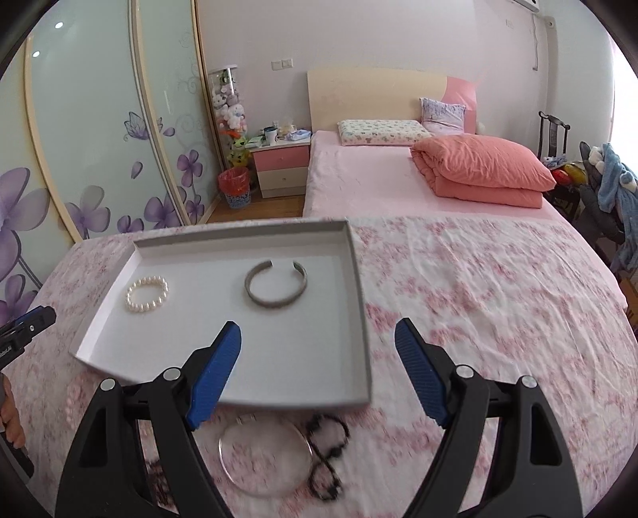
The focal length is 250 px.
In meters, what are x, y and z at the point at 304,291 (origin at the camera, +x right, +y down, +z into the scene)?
(-0.015, 0.034, 0.252)

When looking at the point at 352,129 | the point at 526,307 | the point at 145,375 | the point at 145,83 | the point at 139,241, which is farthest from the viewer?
the point at 352,129

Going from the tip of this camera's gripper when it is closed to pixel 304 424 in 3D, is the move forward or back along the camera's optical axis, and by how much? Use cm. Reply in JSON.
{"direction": "forward", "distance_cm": 2.4}

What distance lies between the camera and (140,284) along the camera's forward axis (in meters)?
0.27

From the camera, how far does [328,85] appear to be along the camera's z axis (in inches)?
63.53

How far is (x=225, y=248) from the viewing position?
1.010 ft

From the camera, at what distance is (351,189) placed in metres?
1.08

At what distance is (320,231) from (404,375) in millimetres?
188

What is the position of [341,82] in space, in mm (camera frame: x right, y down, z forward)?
(184, -1410, 1593)

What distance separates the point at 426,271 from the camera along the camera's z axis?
0.859ft

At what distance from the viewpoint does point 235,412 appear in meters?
0.16

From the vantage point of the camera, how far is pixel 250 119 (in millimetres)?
1854

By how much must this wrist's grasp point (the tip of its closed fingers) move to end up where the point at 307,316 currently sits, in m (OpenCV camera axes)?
(-0.012, 0.018, 0.100)

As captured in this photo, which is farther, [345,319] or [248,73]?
[248,73]

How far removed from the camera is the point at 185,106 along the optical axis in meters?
1.38

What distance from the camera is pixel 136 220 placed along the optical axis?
3.541 feet

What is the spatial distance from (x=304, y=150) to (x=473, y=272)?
1707 mm

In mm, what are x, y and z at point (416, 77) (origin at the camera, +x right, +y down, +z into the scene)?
(805, -1499, 1500)

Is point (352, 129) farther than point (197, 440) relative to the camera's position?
Yes

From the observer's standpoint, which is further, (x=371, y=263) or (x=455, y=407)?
(x=371, y=263)

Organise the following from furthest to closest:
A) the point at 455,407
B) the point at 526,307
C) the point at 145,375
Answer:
the point at 526,307 > the point at 145,375 > the point at 455,407

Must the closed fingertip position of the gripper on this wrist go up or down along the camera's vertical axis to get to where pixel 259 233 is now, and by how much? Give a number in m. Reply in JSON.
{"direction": "up", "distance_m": 0.068}

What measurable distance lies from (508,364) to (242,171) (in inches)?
81.82

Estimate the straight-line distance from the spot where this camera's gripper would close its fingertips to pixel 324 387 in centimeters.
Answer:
7.9

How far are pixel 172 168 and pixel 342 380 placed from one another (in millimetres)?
1689

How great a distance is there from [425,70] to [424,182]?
53.03 inches

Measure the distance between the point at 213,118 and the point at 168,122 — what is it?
65.6 centimetres
